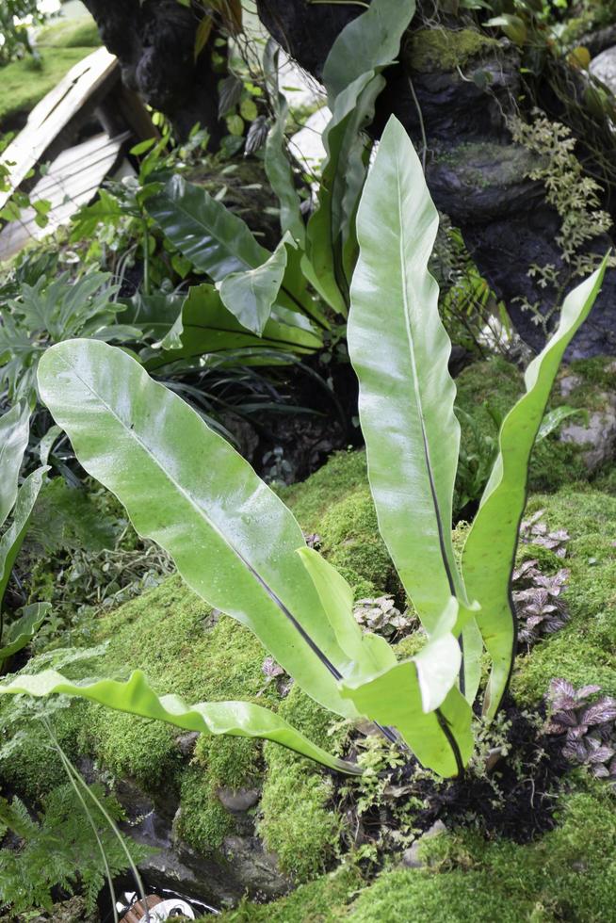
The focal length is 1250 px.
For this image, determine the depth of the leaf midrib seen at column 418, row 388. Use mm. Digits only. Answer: 1116
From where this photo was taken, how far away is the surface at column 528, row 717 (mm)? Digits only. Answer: 1100
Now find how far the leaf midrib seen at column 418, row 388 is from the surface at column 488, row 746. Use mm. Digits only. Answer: 318
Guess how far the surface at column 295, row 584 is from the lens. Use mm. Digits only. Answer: 1121
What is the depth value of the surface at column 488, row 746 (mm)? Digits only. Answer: 1076
